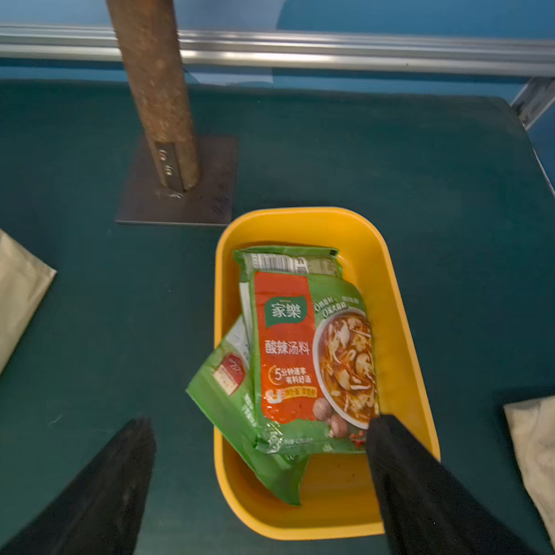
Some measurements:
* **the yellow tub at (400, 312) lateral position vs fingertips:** Right by 126 mm
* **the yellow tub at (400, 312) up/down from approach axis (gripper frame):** Down by 71 mm
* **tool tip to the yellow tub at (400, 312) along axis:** 164 mm
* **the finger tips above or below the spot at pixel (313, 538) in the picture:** Above
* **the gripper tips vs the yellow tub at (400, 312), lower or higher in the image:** Lower
